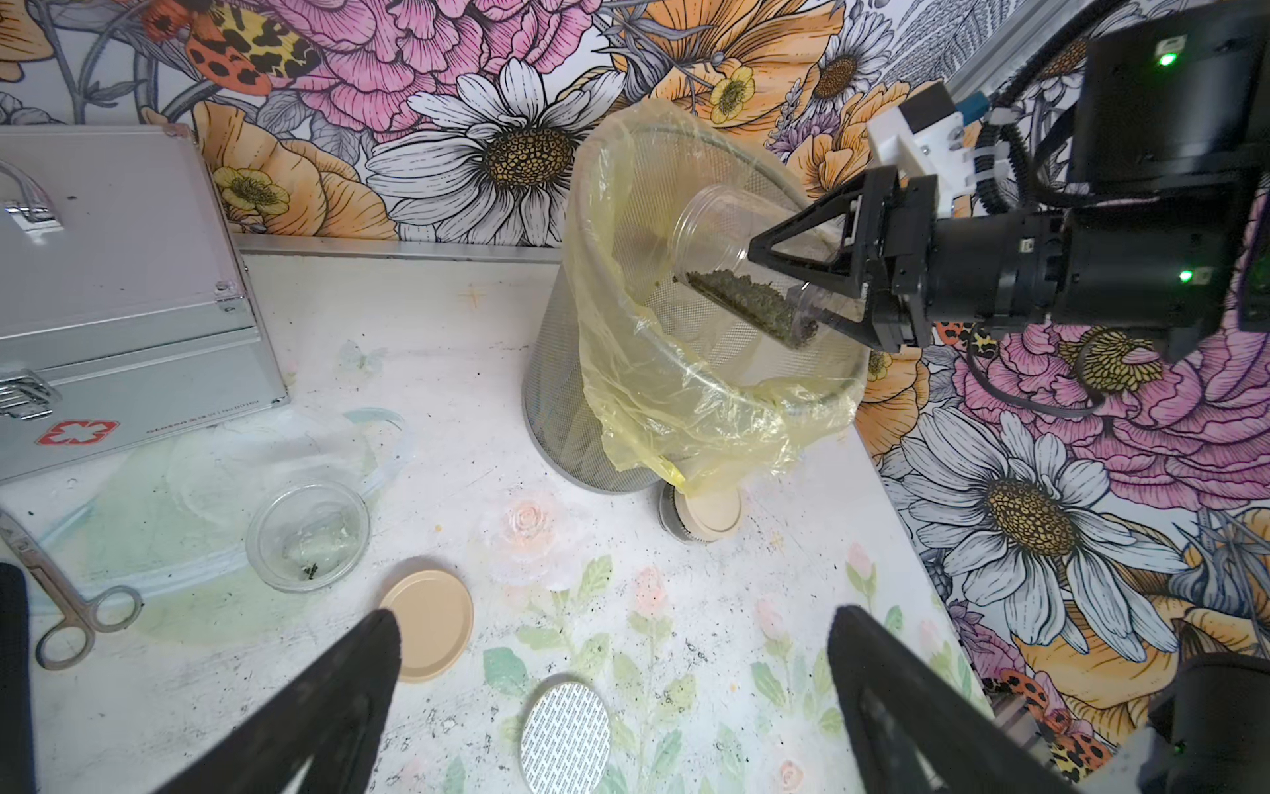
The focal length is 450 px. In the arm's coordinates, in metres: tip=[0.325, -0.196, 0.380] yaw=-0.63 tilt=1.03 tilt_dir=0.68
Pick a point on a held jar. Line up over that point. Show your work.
Held jar: at (729, 255)
Going straight down, the gripper lands at: (461, 645)
Gap right in the picture ≈ 0.142 m
Gap up in the picture ≈ 0.256 m
Picture right, in the arm's axes = (cos(yaw), sin(yaw)) = (cos(-0.63), sin(-0.63)) = (0.808, -0.589)
Picture up, in the arm's axes = (-sin(yaw), cos(yaw)) = (0.589, 0.808)
Move = gap right × picture right + gap up × picture up = 0.142 × (0.808, -0.589) + 0.256 × (0.589, 0.808) = (0.266, 0.123) m
New position = tip + move = (0.325, -0.196) + (0.266, 0.123) = (0.591, -0.073) m
Length of the move = √(0.266² + 0.123²) = 0.293 m
Already lined up (within 0.02 m)? 0.293 ≥ 0.02, so no
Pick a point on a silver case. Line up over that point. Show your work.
Silver case: at (116, 274)
Going straight down, the gripper lands at: (461, 645)
Gap right in the picture ≈ -0.250 m
Gap up in the picture ≈ 0.188 m
Picture right, in the arm's axes = (cos(yaw), sin(yaw)) = (cos(-0.63), sin(-0.63)) = (0.808, -0.589)
Picture up, in the arm's axes = (-sin(yaw), cos(yaw)) = (0.589, 0.808)
Move = gap right × picture right + gap up × picture up = -0.250 × (0.808, -0.589) + 0.188 × (0.589, 0.808) = (-0.091, 0.299) m
New position = tip + move = (0.325, -0.196) + (-0.091, 0.299) = (0.234, 0.103) m
Length of the move = √((-0.091)² + 0.299²) = 0.313 m
Already lined up (within 0.02 m)? 0.313 ≥ 0.02, so no
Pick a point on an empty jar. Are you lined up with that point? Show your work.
Empty jar: at (307, 534)
Going straight down, the gripper lands at: (461, 645)
Gap right in the picture ≈ -0.138 m
Gap up in the picture ≈ 0.077 m
Picture right, in the arm's axes = (cos(yaw), sin(yaw)) = (cos(-0.63), sin(-0.63)) = (0.808, -0.589)
Picture up, in the arm's axes = (-sin(yaw), cos(yaw)) = (0.589, 0.808)
Move = gap right × picture right + gap up × picture up = -0.138 × (0.808, -0.589) + 0.077 × (0.589, 0.808) = (-0.066, 0.143) m
New position = tip + move = (0.325, -0.196) + (-0.066, 0.143) = (0.259, -0.053) m
Length of the move = √((-0.066)² + 0.143²) = 0.157 m
Lined up (within 0.02 m)? 0.157 ≥ 0.02, so no
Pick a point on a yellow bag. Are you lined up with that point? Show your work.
Yellow bag: at (688, 411)
Going straight down, the gripper lands at: (461, 645)
Gap right in the picture ≈ 0.089 m
Gap up in the picture ≈ 0.114 m
Picture right, in the arm's axes = (cos(yaw), sin(yaw)) = (cos(-0.63), sin(-0.63)) = (0.808, -0.589)
Picture up, in the arm's axes = (-sin(yaw), cos(yaw)) = (0.589, 0.808)
Move = gap right × picture right + gap up × picture up = 0.089 × (0.808, -0.589) + 0.114 × (0.589, 0.808) = (0.139, 0.040) m
New position = tip + move = (0.325, -0.196) + (0.139, 0.040) = (0.464, -0.156) m
Length of the move = √(0.139² + 0.040²) = 0.145 m
Lined up (within 0.02 m)? 0.145 ≥ 0.02, so no
